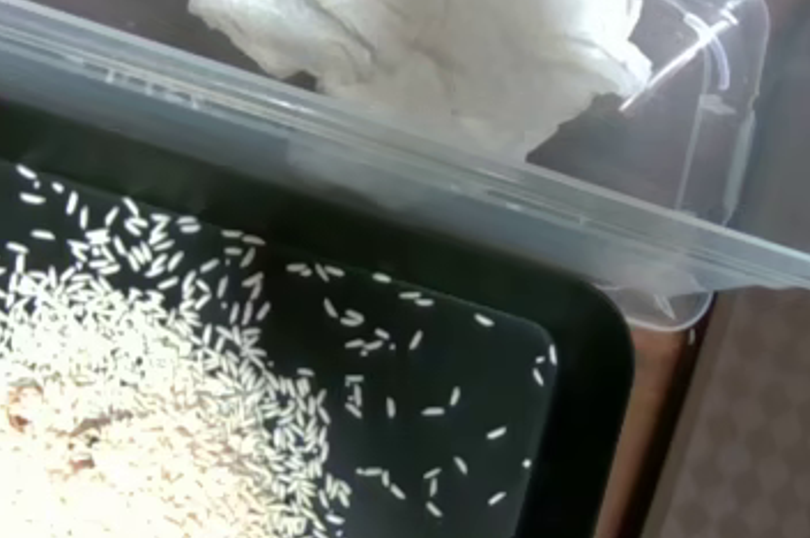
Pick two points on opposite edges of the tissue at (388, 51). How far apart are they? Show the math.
Real size ≈ 12.8 cm
Opposite edges: (245, 51), (638, 51)
Apparent size = 638 - 245 = 393 px
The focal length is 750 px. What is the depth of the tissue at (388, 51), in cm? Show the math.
Distance = focal length · real size / apparent size = 750 · 12.8 / 393 = 24.4 cm
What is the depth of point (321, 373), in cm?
25.1
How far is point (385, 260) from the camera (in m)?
0.25
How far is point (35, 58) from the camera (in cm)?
15.2
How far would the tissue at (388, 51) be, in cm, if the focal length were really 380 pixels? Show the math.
Distance = focal length · real size / apparent size = 380 · 12.8 / 393 = 12.4 cm
